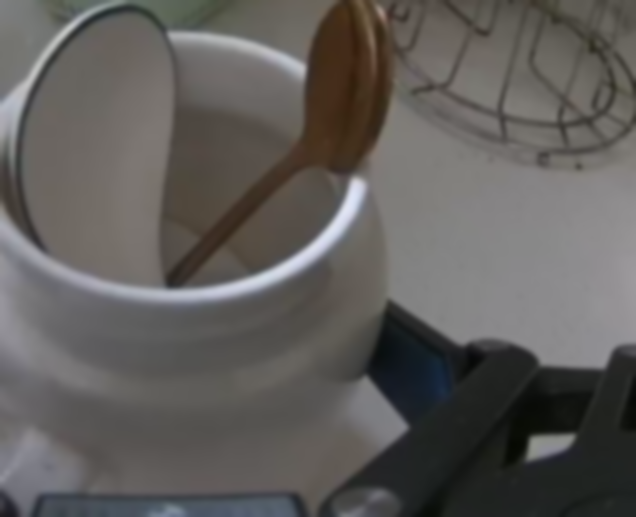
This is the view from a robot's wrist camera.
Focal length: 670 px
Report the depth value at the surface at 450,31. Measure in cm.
37.5 cm
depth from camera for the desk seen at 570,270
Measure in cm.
27.4 cm
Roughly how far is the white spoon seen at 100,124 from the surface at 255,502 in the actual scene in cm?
7.4 cm
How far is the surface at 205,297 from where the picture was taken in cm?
8.4 cm
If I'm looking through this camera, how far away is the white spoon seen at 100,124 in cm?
10.9 cm
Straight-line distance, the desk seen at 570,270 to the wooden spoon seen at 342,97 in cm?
20.4 cm
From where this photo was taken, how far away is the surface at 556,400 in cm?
9.5 cm
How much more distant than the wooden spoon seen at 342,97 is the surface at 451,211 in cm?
18.4 cm
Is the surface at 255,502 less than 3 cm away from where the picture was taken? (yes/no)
no
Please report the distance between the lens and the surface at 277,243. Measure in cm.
12.7 cm
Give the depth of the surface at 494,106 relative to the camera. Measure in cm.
33.5 cm
